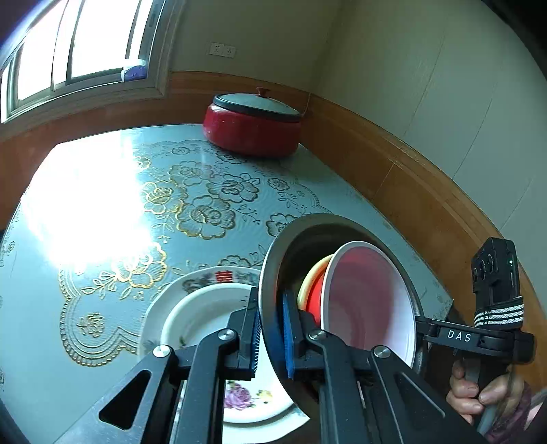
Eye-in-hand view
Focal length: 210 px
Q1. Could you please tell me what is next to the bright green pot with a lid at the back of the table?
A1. The lidded pot at the back of the table is actually red, not green, and it sits beside the wood-coloured panel along the wall.

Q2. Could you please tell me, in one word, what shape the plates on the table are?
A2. Round

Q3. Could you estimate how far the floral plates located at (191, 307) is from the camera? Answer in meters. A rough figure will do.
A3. From the lens, the floral plates located at (191, 307) is about 0.22 metres away.

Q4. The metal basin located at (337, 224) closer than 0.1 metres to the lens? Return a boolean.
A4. False

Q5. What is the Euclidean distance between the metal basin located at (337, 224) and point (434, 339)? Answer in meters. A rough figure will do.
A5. As the crow flies, the metal basin located at (337, 224) to point (434, 339) is 0.13 metres.

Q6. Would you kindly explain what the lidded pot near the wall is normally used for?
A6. It is normally used for cooking or holding food.

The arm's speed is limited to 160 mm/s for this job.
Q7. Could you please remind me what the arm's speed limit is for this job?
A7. The arm's speed limit for this job is 160 mm/s.

